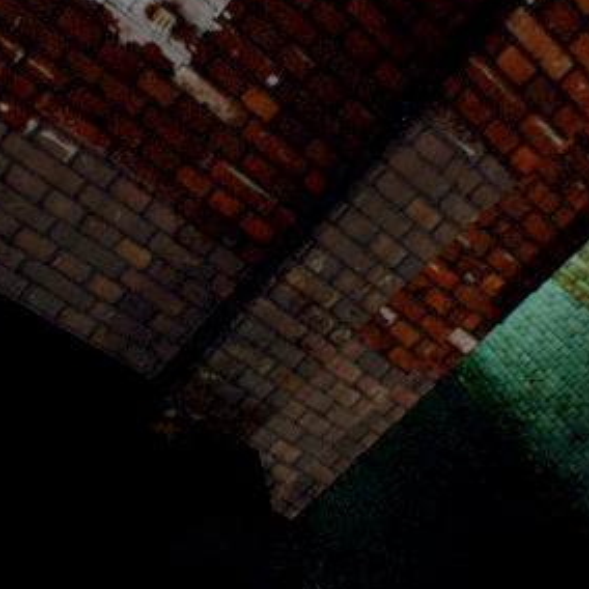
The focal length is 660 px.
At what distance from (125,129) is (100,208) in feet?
1.02

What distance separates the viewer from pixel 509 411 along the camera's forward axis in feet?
25.5

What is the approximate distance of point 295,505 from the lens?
3397mm

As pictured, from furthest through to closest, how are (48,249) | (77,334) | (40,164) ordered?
(77,334) → (48,249) → (40,164)

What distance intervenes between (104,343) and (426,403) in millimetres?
6054

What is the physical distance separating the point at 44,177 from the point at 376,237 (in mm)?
1206

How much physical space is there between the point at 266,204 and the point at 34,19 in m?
1.03

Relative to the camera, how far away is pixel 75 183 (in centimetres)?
228

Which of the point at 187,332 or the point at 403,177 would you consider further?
the point at 187,332

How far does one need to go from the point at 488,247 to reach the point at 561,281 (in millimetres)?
5939

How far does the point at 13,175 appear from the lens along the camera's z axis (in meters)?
2.21

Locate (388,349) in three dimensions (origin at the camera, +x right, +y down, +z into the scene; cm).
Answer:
(38, 21, 283)

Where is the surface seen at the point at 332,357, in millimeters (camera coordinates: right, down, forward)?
(144, 247, 2787)

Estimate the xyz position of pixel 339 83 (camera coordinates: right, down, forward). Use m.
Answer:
(0.15, -0.75, 2.31)

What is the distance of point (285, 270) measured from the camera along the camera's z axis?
2.43 m

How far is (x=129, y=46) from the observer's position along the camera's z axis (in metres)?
2.09

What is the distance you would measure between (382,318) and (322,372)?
0.34 metres

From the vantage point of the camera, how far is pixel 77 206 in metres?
2.32

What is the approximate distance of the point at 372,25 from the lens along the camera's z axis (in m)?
2.23

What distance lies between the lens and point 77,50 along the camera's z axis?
206 cm

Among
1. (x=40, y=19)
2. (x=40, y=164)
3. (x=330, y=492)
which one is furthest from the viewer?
(x=330, y=492)

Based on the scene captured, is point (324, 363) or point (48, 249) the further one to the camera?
point (324, 363)
